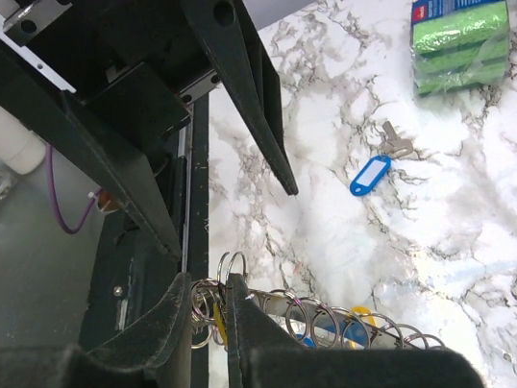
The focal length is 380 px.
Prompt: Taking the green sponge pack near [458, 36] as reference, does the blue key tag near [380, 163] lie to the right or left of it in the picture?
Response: Left.

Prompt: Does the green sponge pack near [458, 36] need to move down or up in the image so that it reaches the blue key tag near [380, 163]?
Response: Down.

